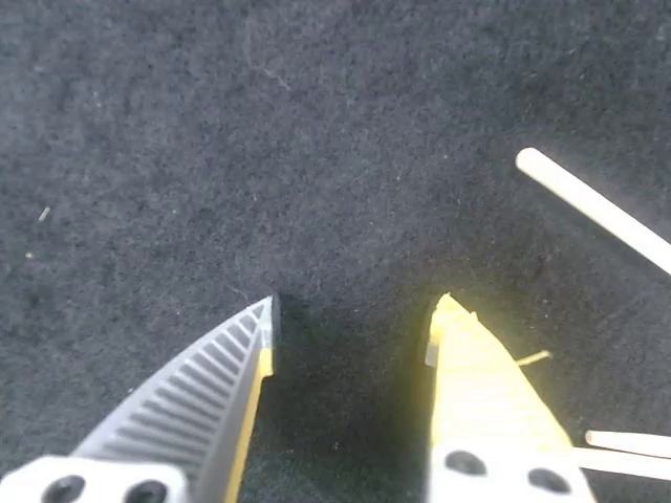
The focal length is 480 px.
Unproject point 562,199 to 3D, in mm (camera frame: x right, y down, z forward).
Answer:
(63, -12, 127)

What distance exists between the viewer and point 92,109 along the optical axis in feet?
0.377

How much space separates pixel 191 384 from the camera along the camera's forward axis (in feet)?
0.293

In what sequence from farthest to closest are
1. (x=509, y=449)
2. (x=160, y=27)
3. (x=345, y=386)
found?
(x=345, y=386) → (x=160, y=27) → (x=509, y=449)

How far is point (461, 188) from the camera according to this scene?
0.124 meters

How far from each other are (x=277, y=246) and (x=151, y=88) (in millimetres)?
49

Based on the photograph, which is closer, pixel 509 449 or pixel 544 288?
pixel 509 449

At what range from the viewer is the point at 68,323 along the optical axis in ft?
0.408

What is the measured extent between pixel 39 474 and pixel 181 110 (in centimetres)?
8.2

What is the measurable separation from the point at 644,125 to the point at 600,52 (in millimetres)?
23

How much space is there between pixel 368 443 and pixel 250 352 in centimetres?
5.8

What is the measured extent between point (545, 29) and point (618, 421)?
0.111m

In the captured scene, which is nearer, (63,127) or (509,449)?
(509,449)

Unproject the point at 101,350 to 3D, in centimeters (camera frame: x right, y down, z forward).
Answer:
(-5.9, 2.8, 12.6)

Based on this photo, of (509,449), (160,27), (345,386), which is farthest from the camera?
(345,386)

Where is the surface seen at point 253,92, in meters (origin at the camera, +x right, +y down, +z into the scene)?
(-0.017, -0.037, 0.116)

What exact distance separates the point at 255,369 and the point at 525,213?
0.081 meters

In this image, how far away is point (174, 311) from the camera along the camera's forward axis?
0.125 m

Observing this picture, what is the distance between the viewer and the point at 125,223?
0.120 metres

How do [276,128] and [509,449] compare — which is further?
[276,128]

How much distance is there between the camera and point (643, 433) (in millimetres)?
140

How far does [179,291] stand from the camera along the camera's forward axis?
125mm

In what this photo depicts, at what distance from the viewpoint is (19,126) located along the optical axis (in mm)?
115
